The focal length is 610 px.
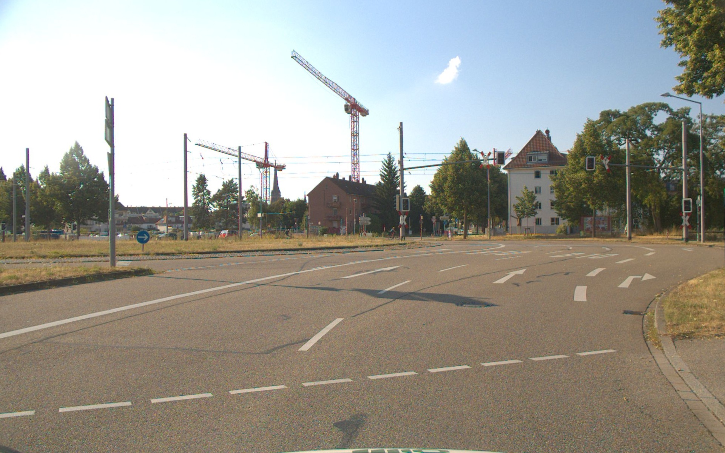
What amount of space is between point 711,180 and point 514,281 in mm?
60489

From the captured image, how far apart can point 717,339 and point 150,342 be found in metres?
7.39

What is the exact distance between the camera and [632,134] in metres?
62.8

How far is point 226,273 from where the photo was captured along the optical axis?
18956mm

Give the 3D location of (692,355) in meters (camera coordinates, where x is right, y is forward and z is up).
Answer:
(3.81, 7.17, -1.49)

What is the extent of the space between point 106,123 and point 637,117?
5890 centimetres

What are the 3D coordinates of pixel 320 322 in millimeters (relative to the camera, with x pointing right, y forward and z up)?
(-754, 9521, -1487)

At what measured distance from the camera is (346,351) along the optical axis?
7.48m

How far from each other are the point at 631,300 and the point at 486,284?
13.0 feet

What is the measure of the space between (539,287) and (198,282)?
345 inches

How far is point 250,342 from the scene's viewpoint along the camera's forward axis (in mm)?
7995

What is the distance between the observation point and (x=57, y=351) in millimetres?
7341

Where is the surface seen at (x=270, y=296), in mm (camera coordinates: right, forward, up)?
(-2136, 13273, -1521)

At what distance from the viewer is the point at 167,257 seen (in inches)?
1052

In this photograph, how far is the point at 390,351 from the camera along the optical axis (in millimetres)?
7417

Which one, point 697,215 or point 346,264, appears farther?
point 697,215

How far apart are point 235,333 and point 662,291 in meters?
9.99

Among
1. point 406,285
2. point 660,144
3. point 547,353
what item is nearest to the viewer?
point 547,353

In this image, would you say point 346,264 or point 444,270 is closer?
point 444,270

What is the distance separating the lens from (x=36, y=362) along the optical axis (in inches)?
264

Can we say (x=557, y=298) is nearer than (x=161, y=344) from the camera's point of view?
No

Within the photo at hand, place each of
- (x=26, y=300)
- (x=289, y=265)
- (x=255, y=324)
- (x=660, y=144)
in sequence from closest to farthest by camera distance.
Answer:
(x=255, y=324) < (x=26, y=300) < (x=289, y=265) < (x=660, y=144)

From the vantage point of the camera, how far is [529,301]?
40.2 feet
